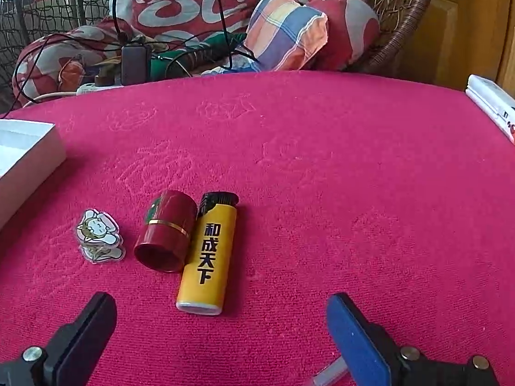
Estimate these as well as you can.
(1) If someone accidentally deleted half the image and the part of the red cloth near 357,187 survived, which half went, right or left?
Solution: left
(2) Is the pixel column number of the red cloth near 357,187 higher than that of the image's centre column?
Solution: yes
